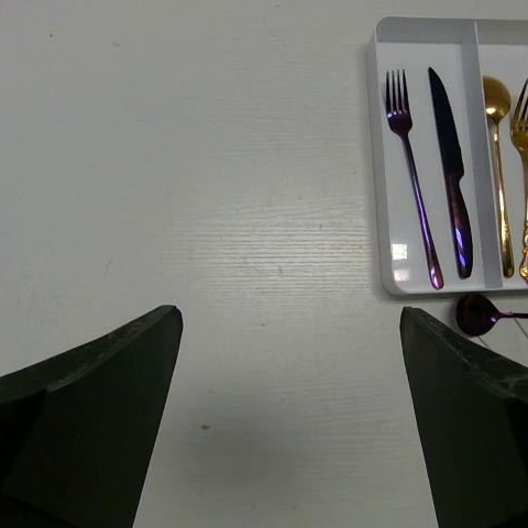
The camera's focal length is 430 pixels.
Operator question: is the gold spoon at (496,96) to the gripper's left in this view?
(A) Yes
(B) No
(B) No
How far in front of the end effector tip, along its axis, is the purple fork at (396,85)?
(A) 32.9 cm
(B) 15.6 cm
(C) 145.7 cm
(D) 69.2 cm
(A) 32.9 cm
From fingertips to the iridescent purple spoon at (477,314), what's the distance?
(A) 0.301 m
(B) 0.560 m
(A) 0.301 m
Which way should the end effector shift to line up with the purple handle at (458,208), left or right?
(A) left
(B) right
(B) right
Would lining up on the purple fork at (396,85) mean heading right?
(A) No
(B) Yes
(B) Yes
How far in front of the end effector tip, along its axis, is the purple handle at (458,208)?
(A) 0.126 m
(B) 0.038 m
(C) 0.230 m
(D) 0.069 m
(C) 0.230 m
